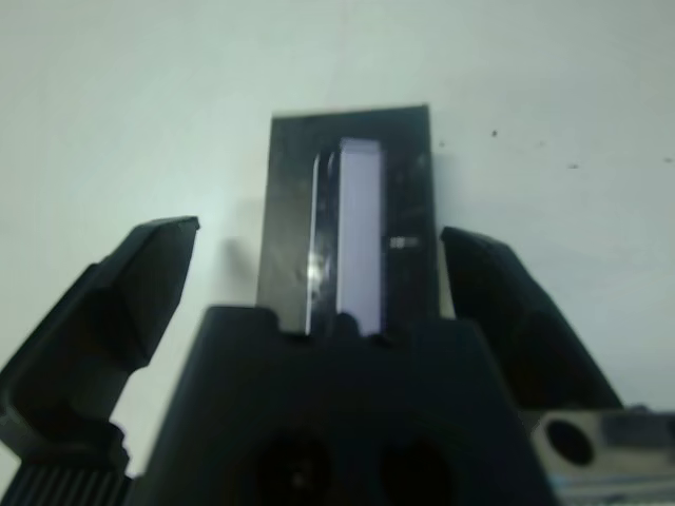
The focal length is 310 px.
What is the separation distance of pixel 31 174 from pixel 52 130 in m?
0.026

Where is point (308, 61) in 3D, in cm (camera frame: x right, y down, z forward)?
(-0.5, -9.0, 14.5)

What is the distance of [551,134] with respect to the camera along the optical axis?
12.3 cm

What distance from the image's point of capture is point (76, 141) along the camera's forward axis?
0.528ft

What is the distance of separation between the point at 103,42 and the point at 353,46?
0.140 metres

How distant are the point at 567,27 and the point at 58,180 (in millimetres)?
248

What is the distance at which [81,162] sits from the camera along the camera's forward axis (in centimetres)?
15.8

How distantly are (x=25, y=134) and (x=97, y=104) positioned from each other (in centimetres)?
4.6

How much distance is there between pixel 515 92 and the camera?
0.416 feet

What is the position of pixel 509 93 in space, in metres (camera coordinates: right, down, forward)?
(0.078, -0.066, 0.127)

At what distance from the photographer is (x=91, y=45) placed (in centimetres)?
17.1

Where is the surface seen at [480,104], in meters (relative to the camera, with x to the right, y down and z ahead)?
(0.067, -0.062, 0.128)

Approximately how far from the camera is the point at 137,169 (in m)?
0.152

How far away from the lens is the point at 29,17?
0.185 meters

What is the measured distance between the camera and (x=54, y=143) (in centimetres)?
16.3

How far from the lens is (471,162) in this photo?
12.5cm
